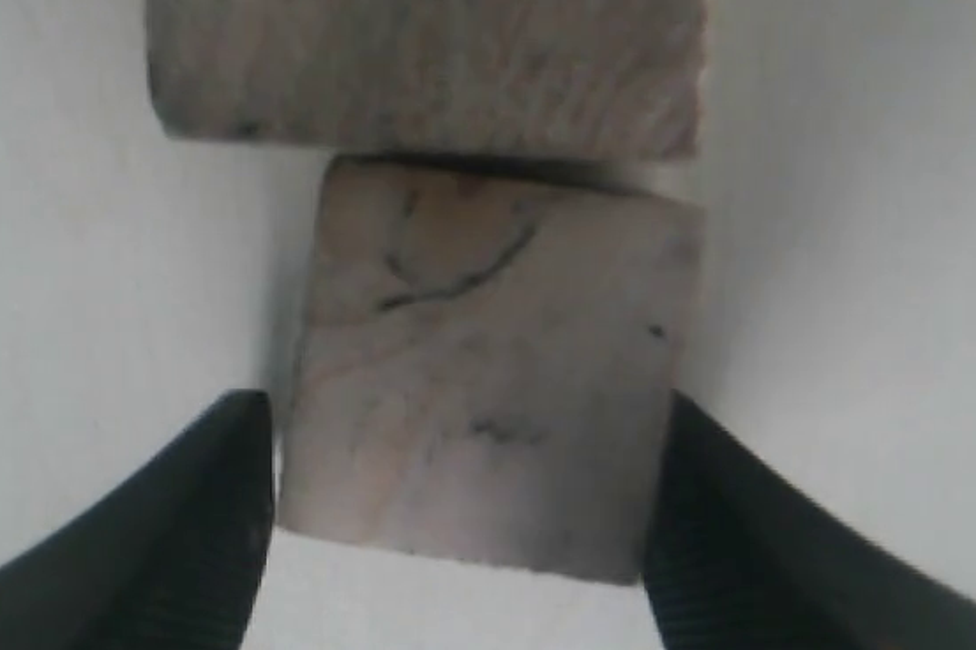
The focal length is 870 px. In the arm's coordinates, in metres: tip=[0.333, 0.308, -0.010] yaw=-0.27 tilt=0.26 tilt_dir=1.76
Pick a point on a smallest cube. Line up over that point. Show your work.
Smallest cube: pixel (489, 352)
Where the gripper would land: (447, 443)
Error right in the image ≈ 0.007 m
Error up in the image ≈ 0.023 m
Image right, in the arm's axes = (cos(yaw), sin(yaw)) = (cos(-0.27), sin(-0.27)) = (0.964, -0.267)
Image up, in the arm's axes = (-sin(yaw), cos(yaw)) = (0.267, 0.964)
Move = error right × image right + error up × image up = 0.007 × (0.964, -0.267) + 0.023 × (0.267, 0.964) = (0.013, 0.020) m
Target = tip + move = (0.333, 0.308) + (0.013, 0.020) = (0.346, 0.328) m
Length of the move = √(0.013² + 0.020²) = 0.024 m
Lined up before moving (within 0.02 m)? 0.024 ≥ 0.02, so no
